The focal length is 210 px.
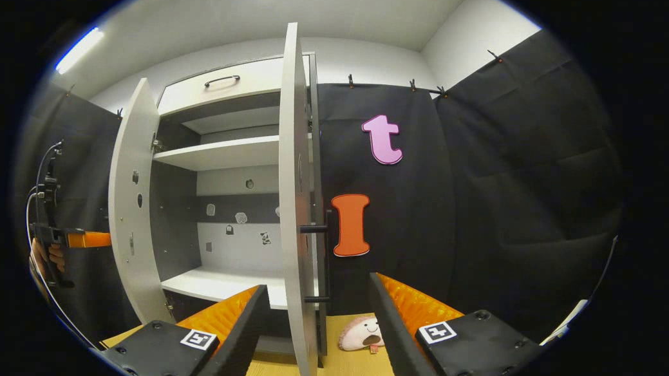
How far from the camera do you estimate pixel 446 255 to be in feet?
2.971

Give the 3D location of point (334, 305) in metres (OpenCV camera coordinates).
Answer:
(0.014, 0.661, 0.876)

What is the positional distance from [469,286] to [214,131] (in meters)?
1.417

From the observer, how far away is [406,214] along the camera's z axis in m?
0.930

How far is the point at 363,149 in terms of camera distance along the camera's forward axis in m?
0.954

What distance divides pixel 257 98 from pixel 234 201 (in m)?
0.408

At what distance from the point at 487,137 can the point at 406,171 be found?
0.487 meters

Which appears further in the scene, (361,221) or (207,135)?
(361,221)

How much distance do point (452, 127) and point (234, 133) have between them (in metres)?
1.091

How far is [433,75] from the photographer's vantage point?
1.692 m

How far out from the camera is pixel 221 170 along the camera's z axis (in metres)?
0.683

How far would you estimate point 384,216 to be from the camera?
0.928m

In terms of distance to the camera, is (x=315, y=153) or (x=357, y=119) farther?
(x=357, y=119)

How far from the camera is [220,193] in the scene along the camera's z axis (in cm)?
67.4

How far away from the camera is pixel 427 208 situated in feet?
3.065

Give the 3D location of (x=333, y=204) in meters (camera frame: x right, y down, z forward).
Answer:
(-0.002, 0.084, 0.924)

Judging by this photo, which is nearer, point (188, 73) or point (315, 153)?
point (315, 153)

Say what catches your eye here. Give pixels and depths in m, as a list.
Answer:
- pink plush toy (362,333): 0.555 m
- shoe cabinet (224,89): 0.473 m
